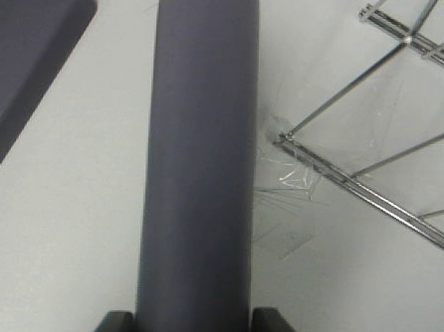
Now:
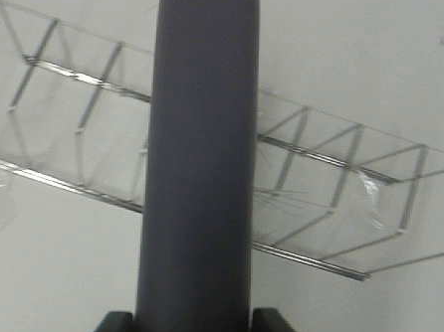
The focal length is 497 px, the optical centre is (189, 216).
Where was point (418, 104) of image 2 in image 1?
out of view
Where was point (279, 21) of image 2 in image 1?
out of view
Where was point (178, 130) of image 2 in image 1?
moved
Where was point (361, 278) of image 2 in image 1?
out of view
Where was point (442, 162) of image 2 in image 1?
out of view
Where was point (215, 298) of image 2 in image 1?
moved
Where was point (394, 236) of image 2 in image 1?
out of view
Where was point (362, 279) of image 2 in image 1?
out of view
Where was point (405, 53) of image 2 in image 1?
out of view
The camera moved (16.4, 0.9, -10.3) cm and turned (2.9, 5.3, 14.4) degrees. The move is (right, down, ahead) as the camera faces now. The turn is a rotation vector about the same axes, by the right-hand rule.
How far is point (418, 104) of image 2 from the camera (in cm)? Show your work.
In image 1: out of view, so can't triangulate
Estimated depth ≈ 40.8 cm
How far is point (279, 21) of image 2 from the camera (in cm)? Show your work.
In image 1: out of view, so can't triangulate
Estimated depth ≈ 40.2 cm
